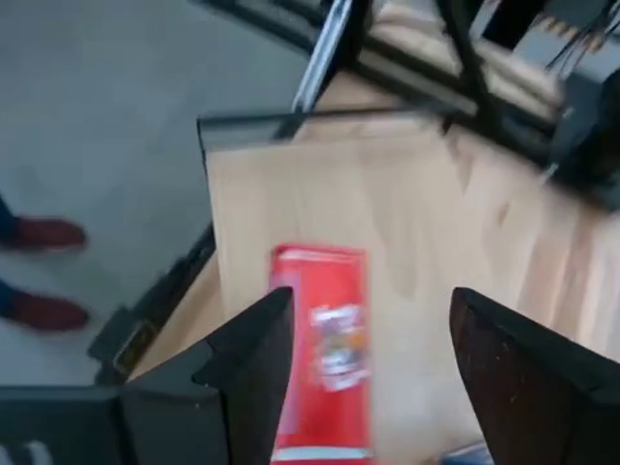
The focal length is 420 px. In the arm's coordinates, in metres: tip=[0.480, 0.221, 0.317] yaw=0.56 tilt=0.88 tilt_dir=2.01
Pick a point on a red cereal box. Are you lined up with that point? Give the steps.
Red cereal box: pixel (323, 433)
Spot straight below the gripper: (342, 355)
Offset right in the picture ~ -0.007 m
Offset up in the picture ~ -0.026 m
Picture right, in the arm's axes = (cos(yaw), sin(yaw)) = (cos(0.56), sin(0.56)) = (0.847, 0.531)
Picture up, in the arm's axes = (-sin(yaw), cos(yaw)) = (-0.531, 0.847)
Move = offset right * picture right + offset up * picture up = -0.007 * (0.847, 0.531) + (-0.026) * (-0.531, 0.847) = (0.008, -0.026) m
New position = tip + move = (0.480, 0.221) + (0.008, -0.026) = (0.488, 0.195) m
Length of the move = sqrt(0.008**2 + (-0.026)**2) = 0.027 m
Lined up (within 0.02 m)? 0.027 >= 0.02, so no
